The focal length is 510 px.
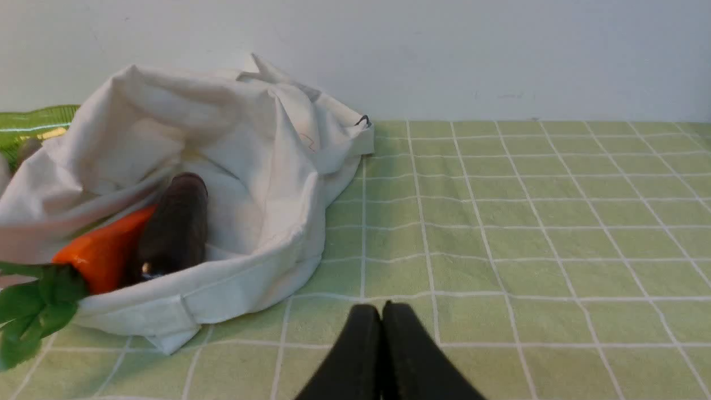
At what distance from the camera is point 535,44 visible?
52.0cm

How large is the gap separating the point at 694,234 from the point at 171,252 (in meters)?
0.388

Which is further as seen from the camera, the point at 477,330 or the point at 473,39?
the point at 473,39

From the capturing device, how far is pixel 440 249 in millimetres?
386

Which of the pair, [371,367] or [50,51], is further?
[50,51]

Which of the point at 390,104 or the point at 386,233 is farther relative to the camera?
the point at 390,104

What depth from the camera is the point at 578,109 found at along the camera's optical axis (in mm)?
568

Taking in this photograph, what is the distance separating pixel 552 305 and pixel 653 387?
0.072 m

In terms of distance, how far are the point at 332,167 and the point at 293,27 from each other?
0.164 meters

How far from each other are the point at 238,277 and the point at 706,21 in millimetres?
502

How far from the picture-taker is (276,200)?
1.234ft

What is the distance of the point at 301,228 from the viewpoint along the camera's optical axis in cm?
32.9

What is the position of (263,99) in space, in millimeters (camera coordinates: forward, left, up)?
(389, 69, 76)

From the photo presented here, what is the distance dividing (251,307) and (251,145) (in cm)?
15.4

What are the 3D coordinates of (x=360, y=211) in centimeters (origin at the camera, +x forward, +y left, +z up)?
(42.9, -0.4, -1.0)

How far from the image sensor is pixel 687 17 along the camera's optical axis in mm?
498

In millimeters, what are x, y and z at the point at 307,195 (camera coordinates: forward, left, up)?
(346, 32, 3)

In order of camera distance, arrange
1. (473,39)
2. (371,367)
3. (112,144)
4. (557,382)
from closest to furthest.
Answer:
(371,367), (557,382), (112,144), (473,39)

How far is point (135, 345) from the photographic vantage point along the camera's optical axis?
313 mm

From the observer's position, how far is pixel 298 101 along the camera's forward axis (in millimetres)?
460

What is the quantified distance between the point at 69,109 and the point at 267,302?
0.314m

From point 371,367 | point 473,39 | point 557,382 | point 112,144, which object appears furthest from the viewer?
point 473,39

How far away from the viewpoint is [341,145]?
1.462ft
